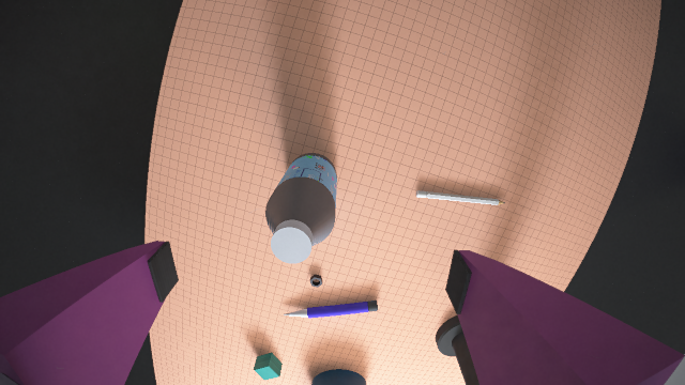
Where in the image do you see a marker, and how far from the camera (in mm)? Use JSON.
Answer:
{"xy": [336, 309], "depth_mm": 443}

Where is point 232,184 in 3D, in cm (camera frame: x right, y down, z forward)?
(-14.3, -1.0, 39.5)

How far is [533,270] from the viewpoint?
444mm

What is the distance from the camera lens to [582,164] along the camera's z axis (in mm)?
386

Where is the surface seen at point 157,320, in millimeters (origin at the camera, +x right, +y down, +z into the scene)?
(-339, 235, 477)

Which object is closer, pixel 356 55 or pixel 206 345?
pixel 356 55

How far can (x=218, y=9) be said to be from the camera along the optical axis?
0.32 m

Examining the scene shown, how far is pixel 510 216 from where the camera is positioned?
0.41 metres

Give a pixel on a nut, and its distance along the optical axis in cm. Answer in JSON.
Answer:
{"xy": [316, 283], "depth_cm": 43.9}

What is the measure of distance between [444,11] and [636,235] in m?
1.74

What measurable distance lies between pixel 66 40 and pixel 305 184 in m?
1.42

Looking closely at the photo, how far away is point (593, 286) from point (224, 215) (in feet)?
5.82

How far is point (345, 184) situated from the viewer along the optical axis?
1.298 ft

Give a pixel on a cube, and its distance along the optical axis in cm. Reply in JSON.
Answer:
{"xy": [268, 366], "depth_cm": 46.2}

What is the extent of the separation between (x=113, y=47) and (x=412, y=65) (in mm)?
1159

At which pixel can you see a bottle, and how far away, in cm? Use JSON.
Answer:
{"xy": [302, 208], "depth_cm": 24.5}

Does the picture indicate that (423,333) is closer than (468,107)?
No

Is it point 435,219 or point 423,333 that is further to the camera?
point 423,333

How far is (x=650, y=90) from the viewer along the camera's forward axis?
0.92m

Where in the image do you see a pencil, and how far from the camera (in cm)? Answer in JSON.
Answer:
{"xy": [458, 198], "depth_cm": 39.4}

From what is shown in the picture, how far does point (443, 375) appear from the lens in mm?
521

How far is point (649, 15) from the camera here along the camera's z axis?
29.7 centimetres
